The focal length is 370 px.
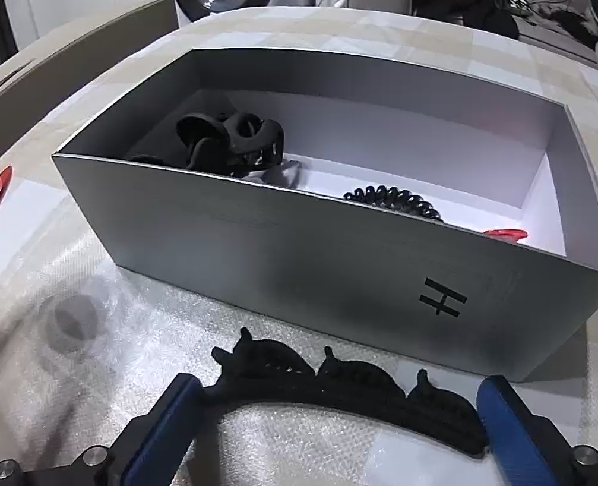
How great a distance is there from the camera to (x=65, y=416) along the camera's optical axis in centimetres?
11.1

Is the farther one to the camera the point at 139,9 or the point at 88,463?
the point at 139,9

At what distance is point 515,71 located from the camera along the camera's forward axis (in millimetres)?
297

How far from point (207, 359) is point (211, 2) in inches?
56.19

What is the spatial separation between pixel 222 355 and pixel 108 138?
0.327ft

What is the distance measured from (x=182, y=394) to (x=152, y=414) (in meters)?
0.013

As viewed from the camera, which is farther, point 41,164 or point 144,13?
point 144,13

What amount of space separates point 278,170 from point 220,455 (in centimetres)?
13.7

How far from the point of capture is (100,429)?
0.353ft

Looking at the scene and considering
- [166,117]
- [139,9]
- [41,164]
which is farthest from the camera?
[139,9]

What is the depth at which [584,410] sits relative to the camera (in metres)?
0.094

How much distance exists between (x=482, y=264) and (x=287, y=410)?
76 mm

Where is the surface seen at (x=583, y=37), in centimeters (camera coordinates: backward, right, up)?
(-72.3, 81.9, 65.8)

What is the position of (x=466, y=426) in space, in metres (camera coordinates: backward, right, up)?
(-0.092, 0.050, -0.055)

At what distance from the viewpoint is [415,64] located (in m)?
0.137

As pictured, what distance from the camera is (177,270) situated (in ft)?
0.441

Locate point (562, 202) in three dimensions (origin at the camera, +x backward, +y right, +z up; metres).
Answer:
(-0.107, 0.094, 0.017)

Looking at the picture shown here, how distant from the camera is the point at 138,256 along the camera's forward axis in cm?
14.0

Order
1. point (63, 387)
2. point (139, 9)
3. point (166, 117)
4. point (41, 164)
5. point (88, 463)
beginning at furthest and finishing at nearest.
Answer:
point (139, 9) > point (41, 164) > point (166, 117) > point (63, 387) > point (88, 463)

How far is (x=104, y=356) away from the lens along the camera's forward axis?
12.8 cm

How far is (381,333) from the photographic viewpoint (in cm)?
11.3

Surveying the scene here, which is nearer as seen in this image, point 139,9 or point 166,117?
point 166,117

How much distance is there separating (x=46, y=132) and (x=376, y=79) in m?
0.308
